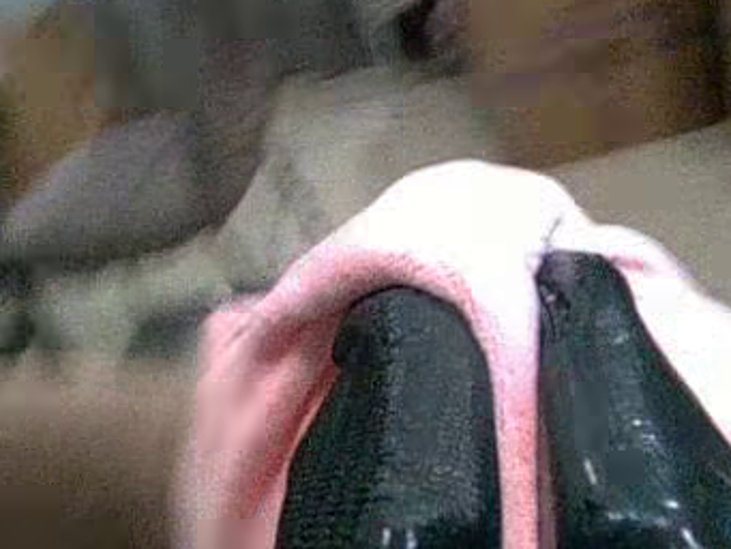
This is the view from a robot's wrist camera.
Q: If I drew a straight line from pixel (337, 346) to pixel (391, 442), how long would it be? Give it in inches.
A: Roughly 0.7 inches in a straight line.
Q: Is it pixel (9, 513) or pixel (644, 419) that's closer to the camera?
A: That's pixel (644, 419).
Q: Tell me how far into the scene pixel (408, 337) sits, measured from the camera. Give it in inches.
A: 3.0 inches, roughly.
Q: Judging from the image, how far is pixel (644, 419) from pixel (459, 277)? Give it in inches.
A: Looks like 0.9 inches.
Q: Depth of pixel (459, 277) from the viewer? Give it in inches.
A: 3.1 inches or so.
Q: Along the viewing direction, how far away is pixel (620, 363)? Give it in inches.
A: That's 2.8 inches.
